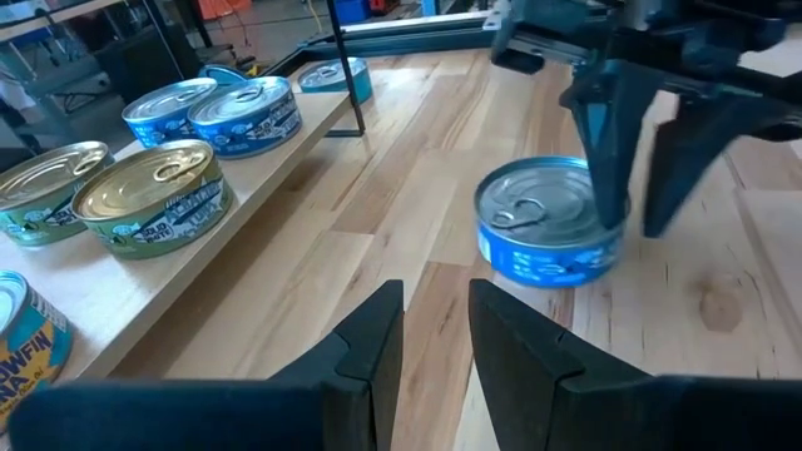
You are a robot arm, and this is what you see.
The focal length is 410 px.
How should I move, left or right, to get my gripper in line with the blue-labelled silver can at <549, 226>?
right
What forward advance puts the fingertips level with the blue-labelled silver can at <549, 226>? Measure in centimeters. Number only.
10.7
